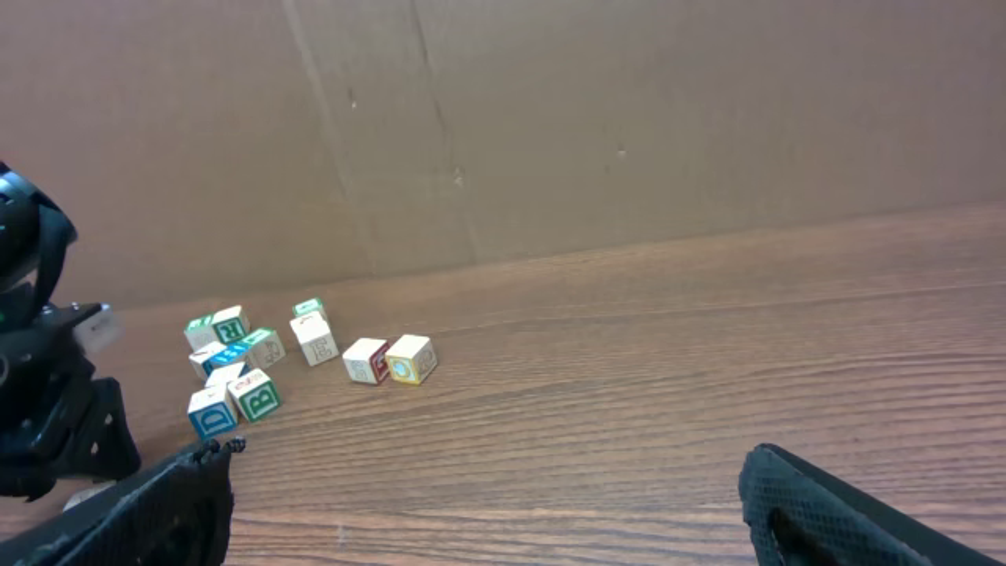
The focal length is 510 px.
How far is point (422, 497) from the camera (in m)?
0.329
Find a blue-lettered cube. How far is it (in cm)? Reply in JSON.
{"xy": [211, 406], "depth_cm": 42.8}
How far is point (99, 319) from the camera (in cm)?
37.2
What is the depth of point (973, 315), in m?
0.377
